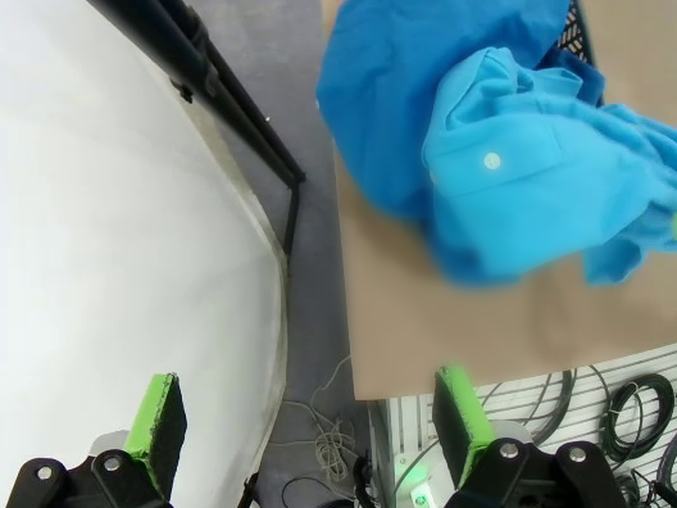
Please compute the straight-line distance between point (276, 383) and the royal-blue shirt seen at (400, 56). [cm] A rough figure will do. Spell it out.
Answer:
one hundred twenty-two centimetres
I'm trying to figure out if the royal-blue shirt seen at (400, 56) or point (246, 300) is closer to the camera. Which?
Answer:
the royal-blue shirt seen at (400, 56)
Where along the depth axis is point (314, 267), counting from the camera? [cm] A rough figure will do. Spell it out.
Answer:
one hundred forty-four centimetres
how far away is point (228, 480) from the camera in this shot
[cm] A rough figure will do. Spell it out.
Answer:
one hundred three centimetres
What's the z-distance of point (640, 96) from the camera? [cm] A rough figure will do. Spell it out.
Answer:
fifty-five centimetres
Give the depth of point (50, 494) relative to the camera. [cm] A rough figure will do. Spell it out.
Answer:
eight centimetres
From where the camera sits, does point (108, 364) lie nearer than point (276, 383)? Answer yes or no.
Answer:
yes
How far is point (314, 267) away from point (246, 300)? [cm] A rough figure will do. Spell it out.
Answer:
forty-four centimetres
